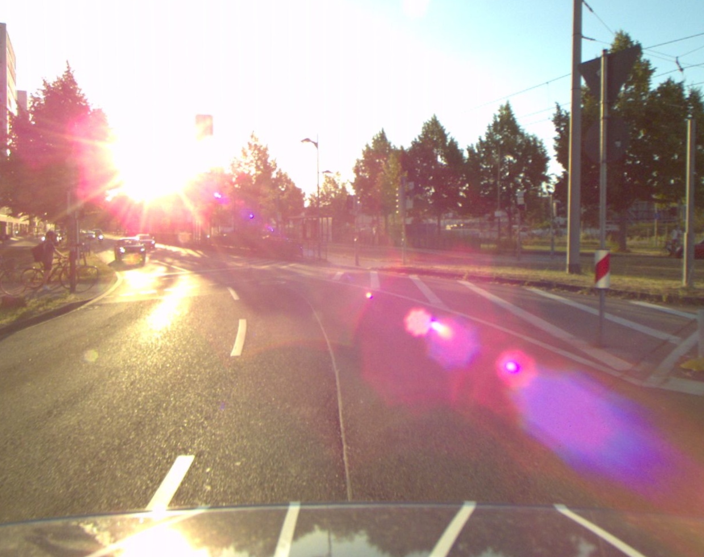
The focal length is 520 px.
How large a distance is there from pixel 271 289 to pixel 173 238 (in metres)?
51.0

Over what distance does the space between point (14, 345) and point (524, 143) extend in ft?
147

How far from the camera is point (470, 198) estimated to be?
162 feet

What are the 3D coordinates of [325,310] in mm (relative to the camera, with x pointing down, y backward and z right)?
(675, -11438, -670)

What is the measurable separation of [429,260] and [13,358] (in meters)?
23.3

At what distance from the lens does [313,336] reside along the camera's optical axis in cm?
871

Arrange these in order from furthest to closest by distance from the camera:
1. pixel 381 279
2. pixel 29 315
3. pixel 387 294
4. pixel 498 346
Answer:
1. pixel 381 279
2. pixel 387 294
3. pixel 29 315
4. pixel 498 346

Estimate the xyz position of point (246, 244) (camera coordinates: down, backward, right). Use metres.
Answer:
(-2.47, -36.61, -7.80)

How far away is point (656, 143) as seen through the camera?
1364 inches

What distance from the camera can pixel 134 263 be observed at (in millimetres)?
29818

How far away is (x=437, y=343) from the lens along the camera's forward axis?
26.5ft

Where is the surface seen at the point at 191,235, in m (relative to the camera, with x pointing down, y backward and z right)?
(-4.57, -53.50, -17.49)

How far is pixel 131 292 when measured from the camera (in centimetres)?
1551

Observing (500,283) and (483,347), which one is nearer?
(483,347)

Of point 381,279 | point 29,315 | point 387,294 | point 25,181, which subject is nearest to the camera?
point 29,315

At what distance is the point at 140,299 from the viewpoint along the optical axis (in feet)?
45.8

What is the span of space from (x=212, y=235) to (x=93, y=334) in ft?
123

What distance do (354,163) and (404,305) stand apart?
53957 millimetres

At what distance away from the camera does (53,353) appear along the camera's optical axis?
24.4ft

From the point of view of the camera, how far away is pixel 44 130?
2662 cm

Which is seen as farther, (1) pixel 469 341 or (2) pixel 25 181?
(2) pixel 25 181

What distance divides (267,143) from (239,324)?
27277mm

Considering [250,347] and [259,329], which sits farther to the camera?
[259,329]
